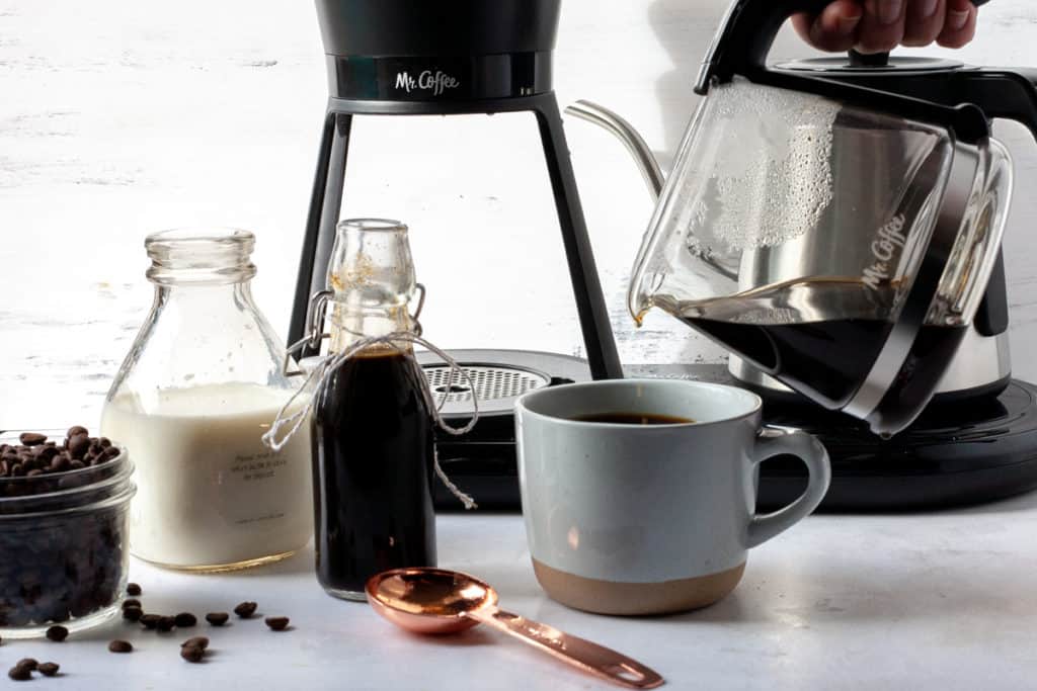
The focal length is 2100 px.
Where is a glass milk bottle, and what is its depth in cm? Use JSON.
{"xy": [210, 416], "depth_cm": 95.6}
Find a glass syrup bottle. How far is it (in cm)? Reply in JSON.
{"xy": [372, 421], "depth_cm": 91.9}
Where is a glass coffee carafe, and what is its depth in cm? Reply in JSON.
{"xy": [827, 245], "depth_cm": 90.0}
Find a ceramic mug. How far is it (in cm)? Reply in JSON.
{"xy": [649, 491], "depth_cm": 88.3}
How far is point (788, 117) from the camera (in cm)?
90.3
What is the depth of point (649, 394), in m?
0.956
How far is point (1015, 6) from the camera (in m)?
1.218
